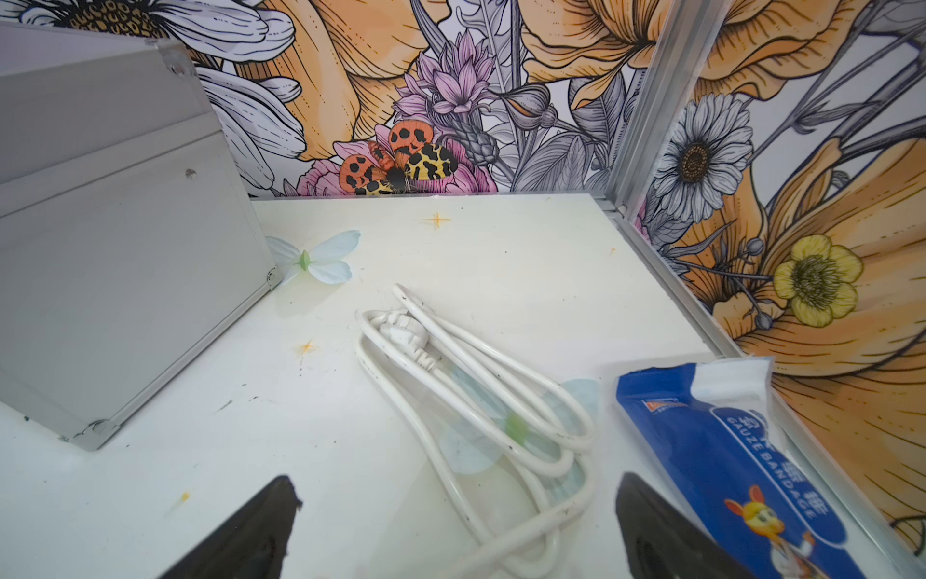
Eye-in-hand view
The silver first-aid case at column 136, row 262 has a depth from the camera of 184 millimeters.
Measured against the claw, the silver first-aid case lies left.
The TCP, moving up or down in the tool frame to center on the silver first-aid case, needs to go 25 millimeters up.
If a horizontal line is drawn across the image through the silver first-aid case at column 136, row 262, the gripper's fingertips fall below it.
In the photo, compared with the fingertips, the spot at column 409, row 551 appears lower.
